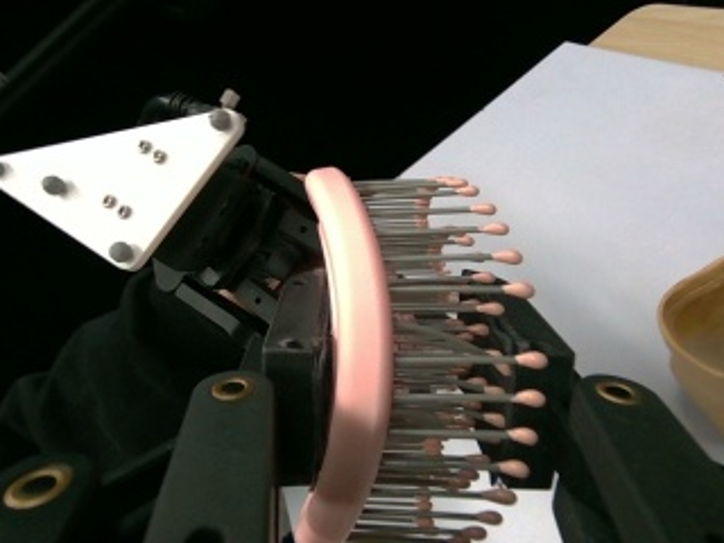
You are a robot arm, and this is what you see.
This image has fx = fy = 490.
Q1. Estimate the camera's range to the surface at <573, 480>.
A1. ~7.3 centimeters

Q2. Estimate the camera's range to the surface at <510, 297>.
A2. ~9.9 centimeters

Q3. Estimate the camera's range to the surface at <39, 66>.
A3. ~90.0 centimeters

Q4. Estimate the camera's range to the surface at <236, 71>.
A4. ~101.5 centimeters

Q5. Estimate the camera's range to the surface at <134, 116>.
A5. ~99.3 centimeters

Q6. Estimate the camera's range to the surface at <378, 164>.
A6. ~123.1 centimeters

